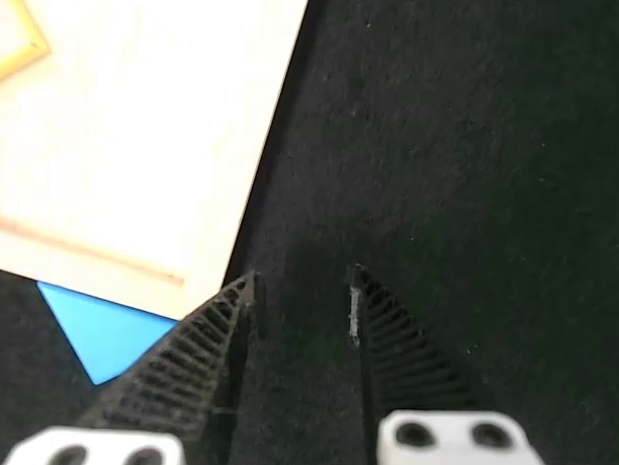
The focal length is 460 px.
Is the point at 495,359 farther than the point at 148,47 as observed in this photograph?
Yes

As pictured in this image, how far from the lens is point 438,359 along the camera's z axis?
0.096 metres

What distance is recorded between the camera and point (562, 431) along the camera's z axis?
0.162 metres

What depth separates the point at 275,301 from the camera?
146 mm

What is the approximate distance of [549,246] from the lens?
0.493ft

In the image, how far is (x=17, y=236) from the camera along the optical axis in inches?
5.25

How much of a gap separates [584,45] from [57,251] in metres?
0.169

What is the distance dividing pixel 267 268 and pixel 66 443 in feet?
0.258

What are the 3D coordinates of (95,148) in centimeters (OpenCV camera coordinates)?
(-6.3, -2.5, 13.4)

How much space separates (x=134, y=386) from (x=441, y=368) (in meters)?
0.061

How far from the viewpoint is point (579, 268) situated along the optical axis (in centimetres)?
15.2

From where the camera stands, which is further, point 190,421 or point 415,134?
point 415,134

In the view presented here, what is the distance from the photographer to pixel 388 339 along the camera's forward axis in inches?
4.02

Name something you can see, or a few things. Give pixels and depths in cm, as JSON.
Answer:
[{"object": "blue triangle", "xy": [106, 333], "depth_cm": 13.7}]

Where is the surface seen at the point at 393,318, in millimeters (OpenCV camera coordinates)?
(20, 20, 110)

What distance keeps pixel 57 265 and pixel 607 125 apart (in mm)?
173

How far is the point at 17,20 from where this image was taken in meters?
0.126

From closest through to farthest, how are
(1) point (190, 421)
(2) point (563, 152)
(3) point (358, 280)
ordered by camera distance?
(1) point (190, 421) → (3) point (358, 280) → (2) point (563, 152)
